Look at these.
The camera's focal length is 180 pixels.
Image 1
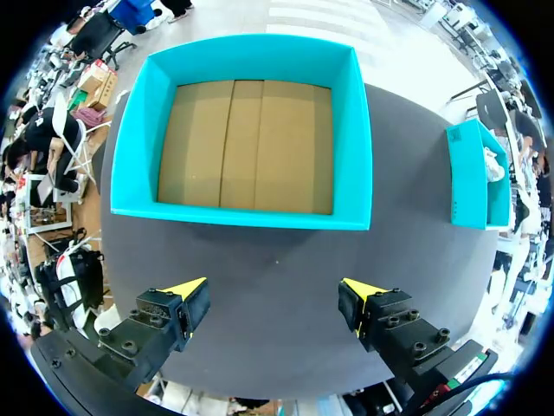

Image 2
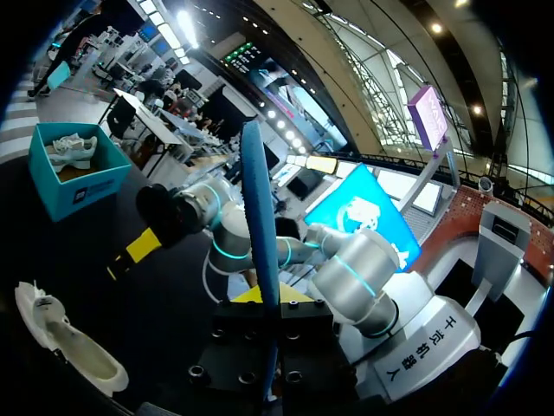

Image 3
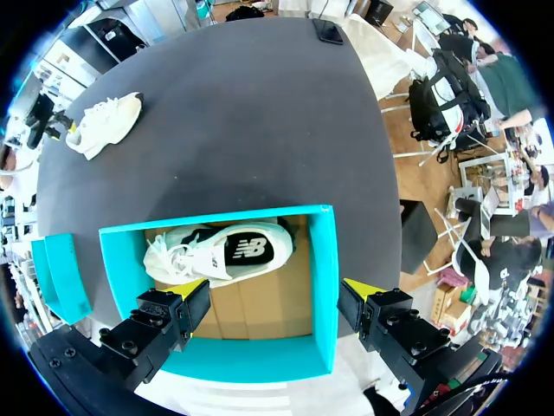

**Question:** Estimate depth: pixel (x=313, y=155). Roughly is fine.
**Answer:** Approx. 354 mm.

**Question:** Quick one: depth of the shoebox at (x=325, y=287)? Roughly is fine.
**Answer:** Approx. 256 mm.

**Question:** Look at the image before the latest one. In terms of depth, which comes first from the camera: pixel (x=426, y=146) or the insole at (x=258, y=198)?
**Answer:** The insole at (x=258, y=198).

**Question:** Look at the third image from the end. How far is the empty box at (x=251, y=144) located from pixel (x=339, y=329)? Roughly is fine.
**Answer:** Approx. 465 mm.

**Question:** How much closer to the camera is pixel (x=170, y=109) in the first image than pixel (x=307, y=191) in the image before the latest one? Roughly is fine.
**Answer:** 5410 mm.

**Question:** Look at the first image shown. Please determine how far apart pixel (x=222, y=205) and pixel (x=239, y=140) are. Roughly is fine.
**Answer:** Approx. 129 mm.

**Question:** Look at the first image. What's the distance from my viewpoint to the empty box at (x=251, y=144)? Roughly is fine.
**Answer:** Approx. 330 mm.

